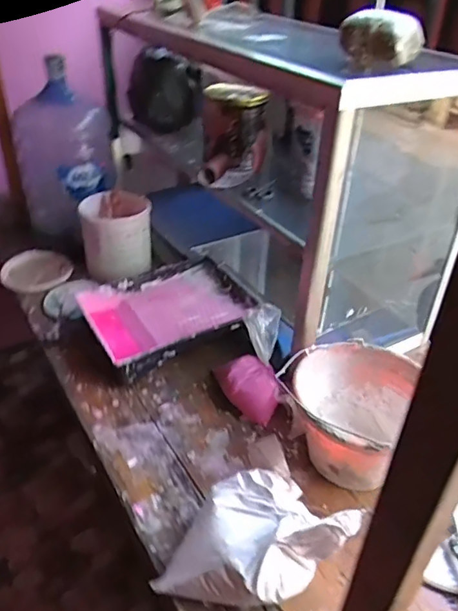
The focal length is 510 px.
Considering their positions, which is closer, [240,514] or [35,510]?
[240,514]

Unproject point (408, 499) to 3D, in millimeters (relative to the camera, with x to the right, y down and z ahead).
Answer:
(136, 147, 390)

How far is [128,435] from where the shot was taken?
95.6cm

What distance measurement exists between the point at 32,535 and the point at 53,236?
913mm

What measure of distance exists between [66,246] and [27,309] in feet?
1.19

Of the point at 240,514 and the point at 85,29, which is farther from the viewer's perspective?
the point at 85,29

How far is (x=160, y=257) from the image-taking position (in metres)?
1.46

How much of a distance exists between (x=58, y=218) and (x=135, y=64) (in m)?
0.49

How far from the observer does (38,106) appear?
4.579 feet

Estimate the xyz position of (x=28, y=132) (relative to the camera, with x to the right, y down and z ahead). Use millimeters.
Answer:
(-555, -479, 1423)

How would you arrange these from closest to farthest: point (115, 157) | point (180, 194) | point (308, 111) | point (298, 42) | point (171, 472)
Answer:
point (171, 472), point (308, 111), point (298, 42), point (115, 157), point (180, 194)

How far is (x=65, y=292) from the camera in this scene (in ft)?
4.25

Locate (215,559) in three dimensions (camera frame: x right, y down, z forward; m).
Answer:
(-0.018, 0.348, 0.705)

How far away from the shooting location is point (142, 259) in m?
1.37

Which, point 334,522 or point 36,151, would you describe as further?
point 36,151

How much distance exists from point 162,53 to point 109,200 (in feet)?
1.34

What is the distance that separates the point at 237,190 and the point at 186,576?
0.73 metres

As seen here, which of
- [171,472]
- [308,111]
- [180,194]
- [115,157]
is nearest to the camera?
[171,472]

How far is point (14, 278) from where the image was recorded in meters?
1.36

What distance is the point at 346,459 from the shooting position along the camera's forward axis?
31.85 inches

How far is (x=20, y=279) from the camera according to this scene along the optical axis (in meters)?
1.37

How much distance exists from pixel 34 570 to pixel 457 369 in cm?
147.0

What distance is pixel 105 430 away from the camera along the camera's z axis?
0.96 m
